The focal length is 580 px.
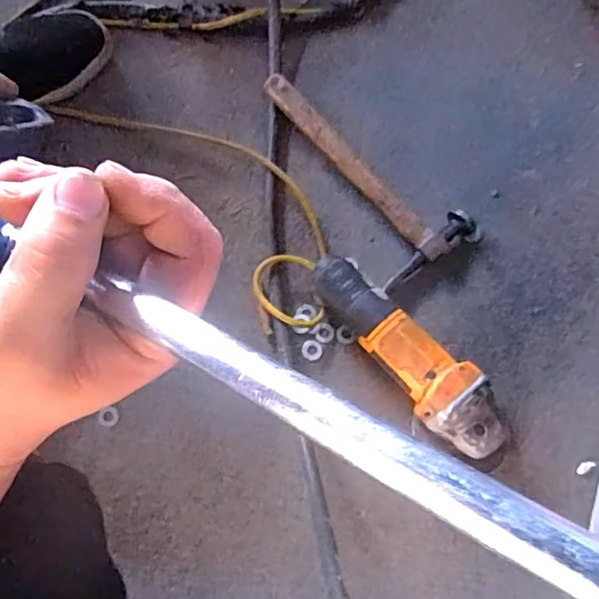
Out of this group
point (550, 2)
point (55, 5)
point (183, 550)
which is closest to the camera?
point (183, 550)

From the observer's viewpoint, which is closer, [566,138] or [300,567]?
[300,567]

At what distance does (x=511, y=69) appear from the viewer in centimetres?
83.0

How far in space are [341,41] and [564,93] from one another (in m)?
0.302

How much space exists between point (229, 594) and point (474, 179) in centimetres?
57.7

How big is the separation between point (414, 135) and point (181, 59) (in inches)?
12.81

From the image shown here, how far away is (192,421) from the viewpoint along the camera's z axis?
2.184ft

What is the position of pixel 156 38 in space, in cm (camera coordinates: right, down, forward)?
(-20.0, -35.1, 77.2)

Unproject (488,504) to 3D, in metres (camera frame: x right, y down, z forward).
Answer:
(0.044, 0.050, 0.148)

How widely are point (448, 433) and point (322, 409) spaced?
0.491 metres

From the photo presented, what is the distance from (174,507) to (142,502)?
36 millimetres

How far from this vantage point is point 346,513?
66.0cm

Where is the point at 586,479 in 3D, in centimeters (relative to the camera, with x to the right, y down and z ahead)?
(31.2, 20.3, 69.2)

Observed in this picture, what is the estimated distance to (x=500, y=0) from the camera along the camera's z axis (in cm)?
85.1

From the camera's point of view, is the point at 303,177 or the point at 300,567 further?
the point at 303,177

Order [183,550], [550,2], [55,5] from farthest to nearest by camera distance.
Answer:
[550,2] → [55,5] → [183,550]

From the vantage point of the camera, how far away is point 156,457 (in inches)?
25.55

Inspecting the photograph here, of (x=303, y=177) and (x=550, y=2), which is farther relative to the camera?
(x=550, y=2)

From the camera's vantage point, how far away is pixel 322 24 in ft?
2.642

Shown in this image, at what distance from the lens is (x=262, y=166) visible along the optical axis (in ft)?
2.428

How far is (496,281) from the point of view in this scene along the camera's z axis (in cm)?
75.6

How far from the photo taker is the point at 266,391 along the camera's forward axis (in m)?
0.181

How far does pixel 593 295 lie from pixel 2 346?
28.95 inches
